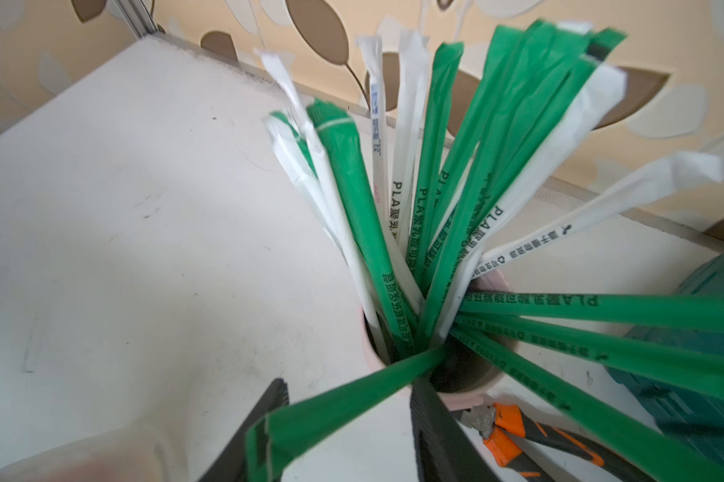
Input: Should the jaws be shifted right to match up with the green straw at (270, 450)?
Output: no
Input: What's the z-distance of the green straw at (270, 450) from the camera?
Output: about 63 mm
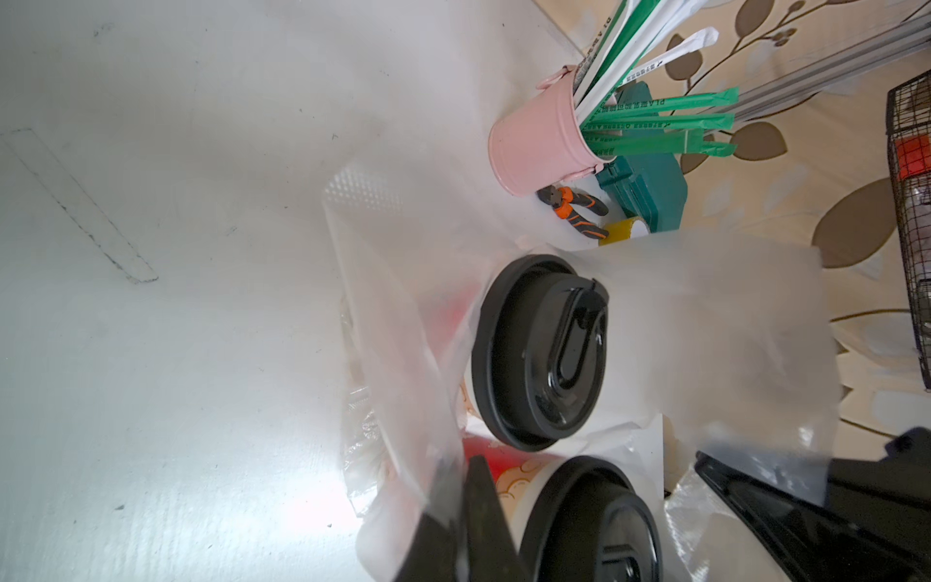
Input: Should the jaws be shifted right to match up with the pliers?
Output: yes
Input: What's the z-distance of the pliers from the camera?
Output: about 439 mm
